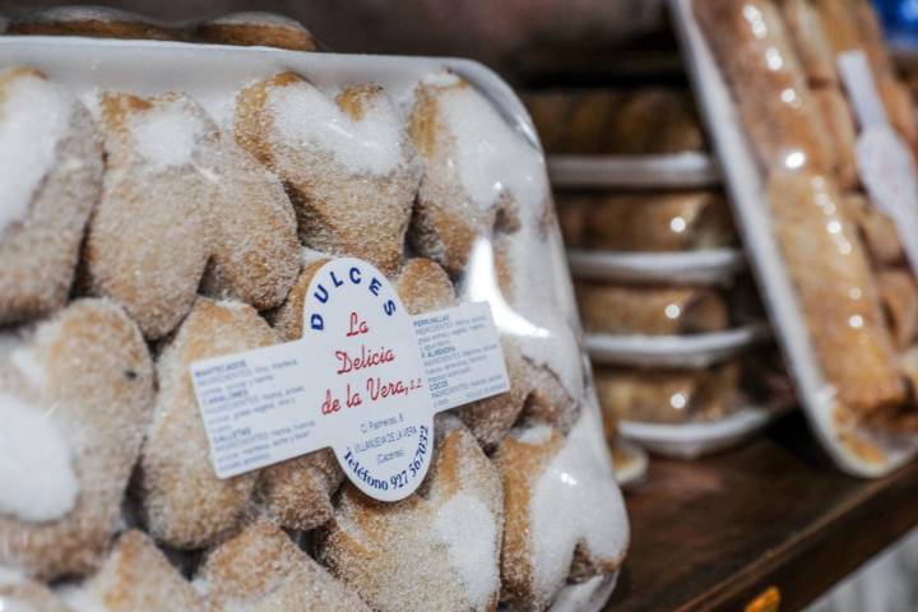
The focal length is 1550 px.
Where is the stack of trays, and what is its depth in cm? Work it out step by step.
Pixel: (657, 270)
Opposite edges: (598, 92), (715, 449)
Span in pixels = sqrt((715 - 598)^2 + (449 - 92)^2) = 376 px
Physical span: about 16.1 cm
Distance = focal length * physical span / span in pixels = 1550 * 16.1 / 376 = 66.4 cm
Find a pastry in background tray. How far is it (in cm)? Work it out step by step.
Pixel: (834, 291)
Opposite edges: (791, 171), (877, 408)
Span in pixels = sqrt((877 - 791)^2 + (408 - 171)^2) = 252 px
Physical span: about 10.4 cm
Distance = focal length * physical span / span in pixels = 1550 * 10.4 / 252 = 64.0 cm
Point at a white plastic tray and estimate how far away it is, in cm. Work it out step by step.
Pixel: (675, 347)
Opposite edges: (589, 353), (769, 335)
Span in pixels = sqrt((769 - 589)^2 + (353 - 335)^2) = 181 px
Physical span: about 7.6 cm
Distance = focal length * physical span / span in pixels = 1550 * 7.6 / 181 = 65.1 cm
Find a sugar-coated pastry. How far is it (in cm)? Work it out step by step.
Pixel: (184, 434)
Opposite edges: (179, 546), (212, 301)
Span in pixels = sqrt((212 - 179)^2 + (546 - 301)^2) = 247 px
Physical span: about 6.6 cm
Distance = focal length * physical span / span in pixels = 1550 * 6.6 / 247 = 41.4 cm
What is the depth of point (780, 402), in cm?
69.8
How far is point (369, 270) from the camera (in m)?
0.459
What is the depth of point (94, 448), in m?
0.401
